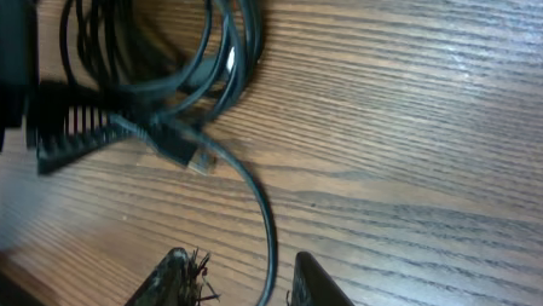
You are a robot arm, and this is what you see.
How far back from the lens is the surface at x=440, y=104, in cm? 17.6
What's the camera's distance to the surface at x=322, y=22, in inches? 7.7
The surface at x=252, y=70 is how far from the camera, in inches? 8.5
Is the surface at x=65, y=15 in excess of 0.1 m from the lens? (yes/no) yes
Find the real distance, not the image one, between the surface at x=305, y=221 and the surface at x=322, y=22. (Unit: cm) 10.5
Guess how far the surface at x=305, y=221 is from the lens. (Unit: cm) 21.6
